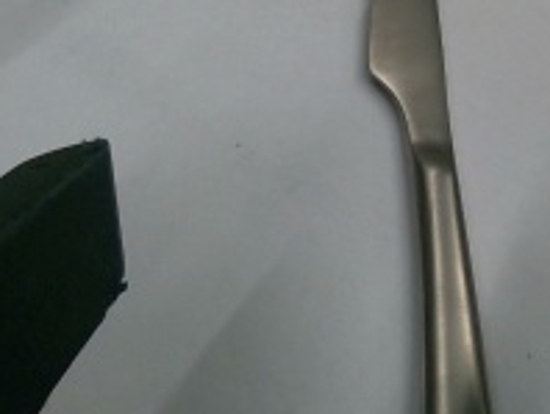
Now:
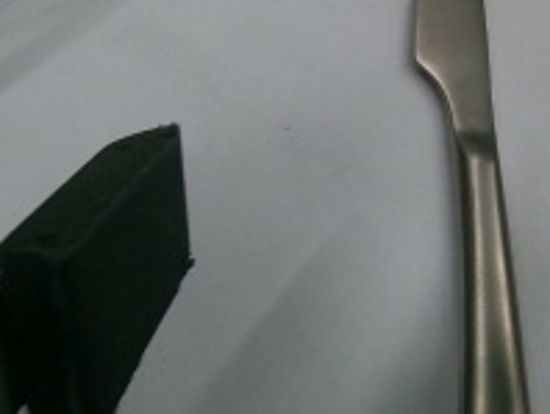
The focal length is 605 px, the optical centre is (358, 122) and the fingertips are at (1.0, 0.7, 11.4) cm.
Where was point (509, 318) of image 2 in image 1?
[470, 333]
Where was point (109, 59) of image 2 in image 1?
[49, 77]
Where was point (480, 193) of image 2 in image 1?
[439, 206]
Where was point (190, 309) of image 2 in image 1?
[131, 338]
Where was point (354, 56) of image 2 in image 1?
[308, 69]
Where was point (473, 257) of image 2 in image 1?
[432, 272]
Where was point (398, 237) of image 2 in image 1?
[355, 254]
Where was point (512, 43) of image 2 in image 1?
[468, 52]
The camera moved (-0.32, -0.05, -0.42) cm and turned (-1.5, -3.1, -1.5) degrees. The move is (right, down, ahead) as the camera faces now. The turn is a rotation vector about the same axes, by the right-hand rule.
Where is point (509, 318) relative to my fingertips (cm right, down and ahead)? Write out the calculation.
Match in image 1: (470, 333)
Lens distortion: small
Without the rotation = (470, 333) rotated by (1.5, 3.1, 1.5) degrees = (498, 321)
Shift in x = 498 - 509 = -11 px
Pixels from centre = 498 - 358 = 140 px
Depth = (focal length × move right - pixels from centre × move ahead) / shift = (605 × (-0.32) - 140 × (-0.42)) / (-11) = (-193.6 - (-58.8)) / (-11) = -134.8 / (-11) = 12.3 cm
Right of the camera = (x - centre x) × depth / focal length = (509 - 358) × 12.3 / 605 = 3.1 cm
Down from the camera = (y - centre y) × depth / focal length = (318 - 122) × 12.3 / 605 = 4.0 cm
Offset = (right, down, depth) - fingertips = (3.1, 4.0, 12.3) - (1.0, 0.7, 11.4) = (2.1, 3.3, 0.9) cm
Would the fingertips close on that exact spot? no
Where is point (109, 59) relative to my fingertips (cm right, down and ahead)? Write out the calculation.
Match in image 1: (49, 77)
Lens distortion: small
Without the rotation = (49, 77) rotated by (1.5, 3.1, 1.5) degrees = (90, 55)
Shift in x = 90 - 109 = -19 px
Pixels from centre = 90 - 358 = -268 px
Depth = (focal length × move right - pixels from centre × move ahead) / shift = (605 × (-0.32) - (-268) × (-0.42)) / (-19) = (-193.6 - 112.56) / (-19) = -306.16 / (-19) = 16.1 cm
Right of the camera = (x - centre x) × depth / focal length = (109 - 358) × 16.1 / 605 = -6.6 cm
Down from the camera = (y - centre y) × depth / focal length = (59 - 122) × 16.1 / 605 = -1.7 cm
Offset = (right, down, depth) - fingertips = (-6.6, -1.7, 16.1) - (1.0, 0.7, 11.4) = (-7.6, -2.4, 4.7) cm
Would the fingertips close on that exact spot? no
